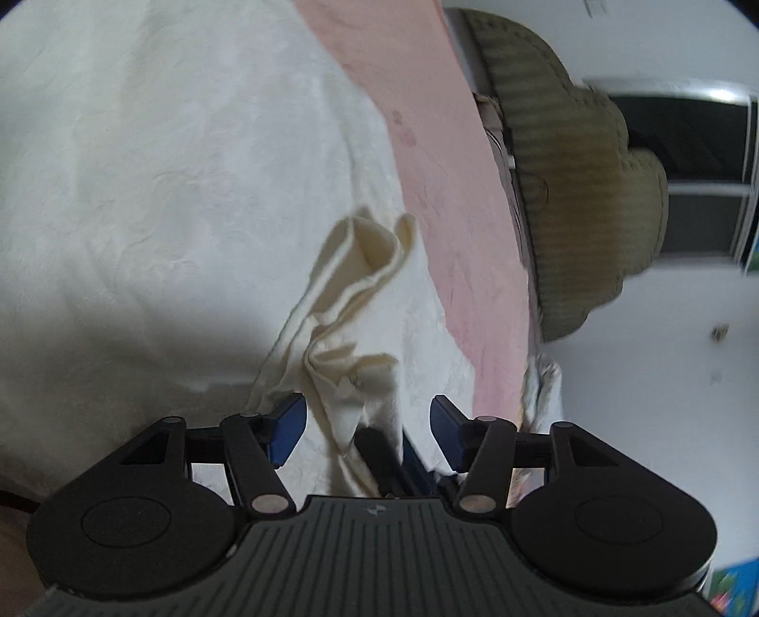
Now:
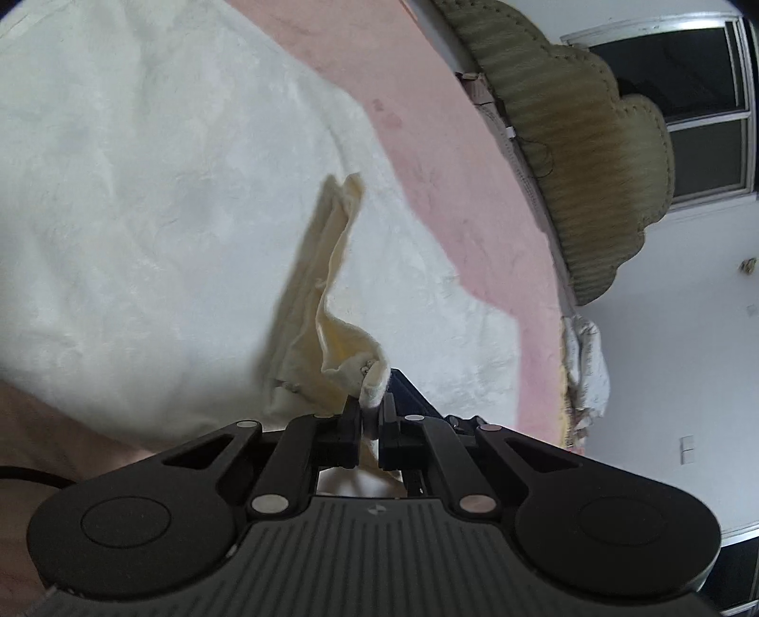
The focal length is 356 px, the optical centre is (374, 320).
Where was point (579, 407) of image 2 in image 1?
hidden
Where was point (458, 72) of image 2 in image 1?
[474, 93]
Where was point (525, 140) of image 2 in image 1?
[525, 172]
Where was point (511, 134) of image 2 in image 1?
[511, 164]
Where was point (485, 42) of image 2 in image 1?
[508, 68]
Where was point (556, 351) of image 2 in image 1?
[518, 389]
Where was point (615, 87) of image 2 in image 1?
[625, 138]
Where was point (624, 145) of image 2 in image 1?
[621, 196]
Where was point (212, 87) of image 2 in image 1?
[225, 65]
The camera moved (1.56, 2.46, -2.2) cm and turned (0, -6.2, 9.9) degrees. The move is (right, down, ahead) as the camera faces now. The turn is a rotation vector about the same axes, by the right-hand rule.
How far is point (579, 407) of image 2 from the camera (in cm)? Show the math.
In image 1: hidden, so can't triangulate
Depth by eye ≈ 105.3 cm
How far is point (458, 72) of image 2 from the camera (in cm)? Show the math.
In image 1: (474, 93)
Lens distortion: too large to triangulate
Depth by eye ≈ 106.6 cm
